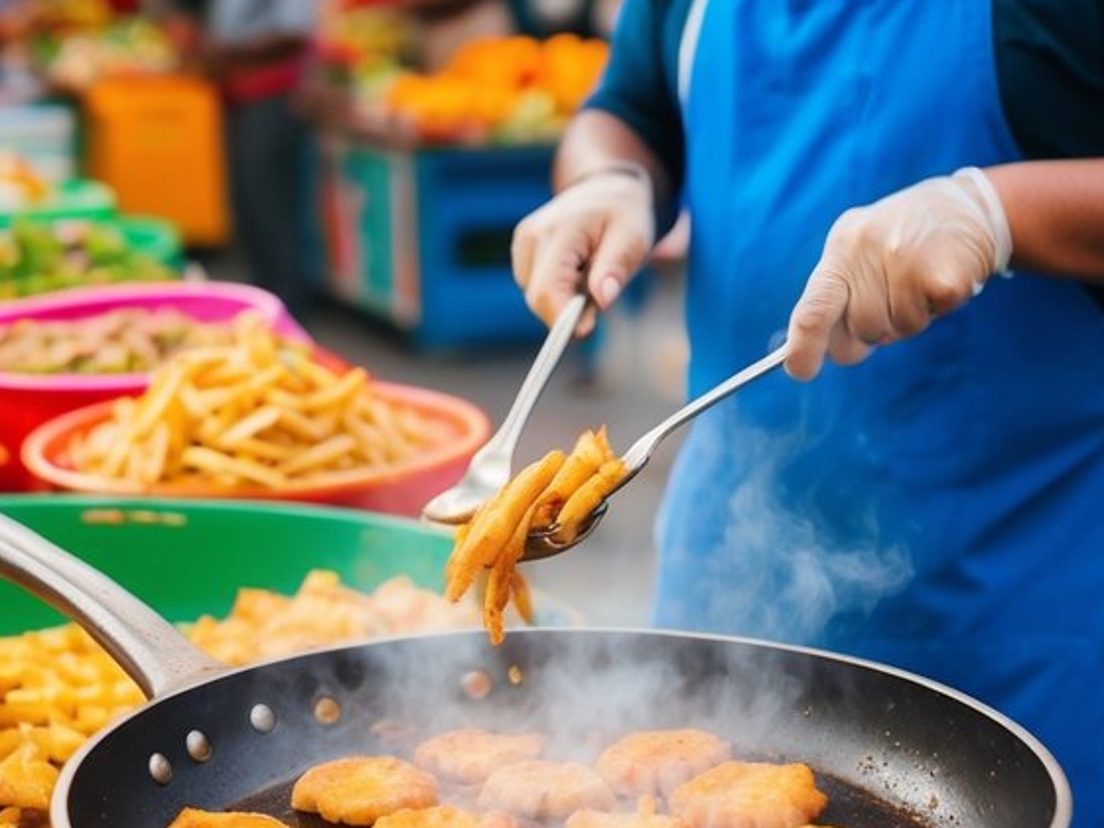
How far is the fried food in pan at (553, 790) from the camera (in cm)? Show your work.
Edge pixels: (477, 796), (611, 796)
True size ≈ 12.6 cm
Size in the image = 611 - 477 = 134 px
Focal length ≈ 1900 px
Depth = focal length * true size / size in the image = 1900 * 12.6 / 134 = 178.7 cm
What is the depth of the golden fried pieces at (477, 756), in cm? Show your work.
Edge pixels: (412, 758), (541, 758)
True size ≈ 12.8 cm
Size in the image = 541 - 412 = 129 px
Depth = focal length * true size / size in the image = 1900 * 12.8 / 129 = 188.5 cm
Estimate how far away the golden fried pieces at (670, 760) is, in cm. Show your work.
Edge pixels: (596, 765), (729, 759)
True size ≈ 12.8 cm
Size in the image = sqrt((729 - 596)^2 + (765 - 759)^2) = 133 px
Depth = focal length * true size / size in the image = 1900 * 12.8 / 133 = 182.9 cm
